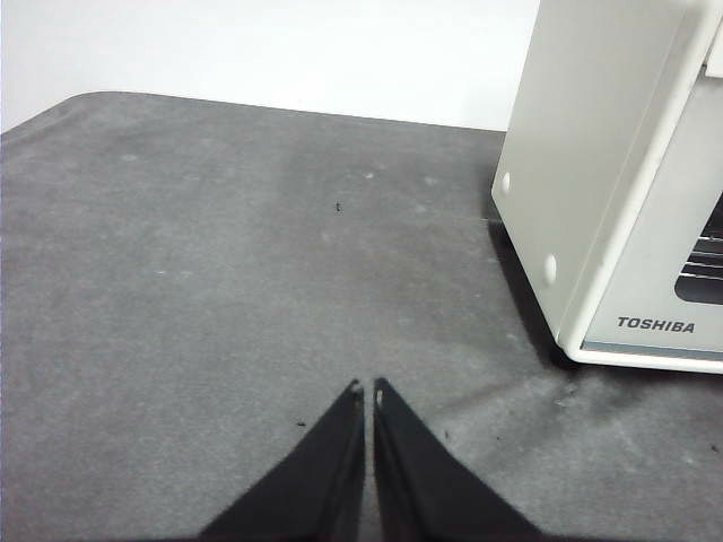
What depth does the camera see the surface at (417, 204) at? Give it in cm. Tell me briefly.
Roughly 47.9cm.
Estimate the camera's range to the surface at (525, 194). Give it in cm. Tell me briefly.
Around 35.4cm.
Compute the depth of the surface at (681, 125) in camera coordinates. Give it in cm. Answer in a sentence.
It's 20.8cm away.
